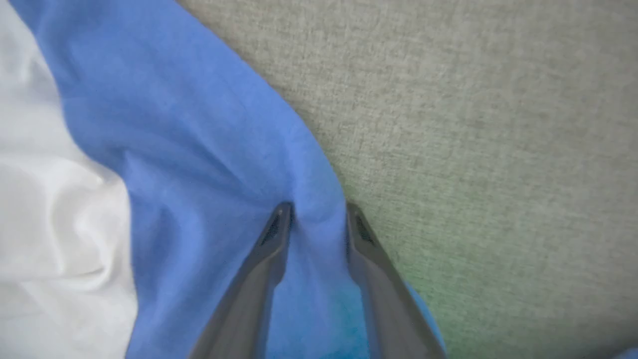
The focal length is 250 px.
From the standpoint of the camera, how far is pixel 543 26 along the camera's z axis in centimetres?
6.8

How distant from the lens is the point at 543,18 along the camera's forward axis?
0.221ft

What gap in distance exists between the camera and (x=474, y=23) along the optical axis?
0.234ft

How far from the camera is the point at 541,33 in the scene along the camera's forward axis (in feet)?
0.225

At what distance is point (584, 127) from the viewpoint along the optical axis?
0.071 meters

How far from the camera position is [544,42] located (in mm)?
69
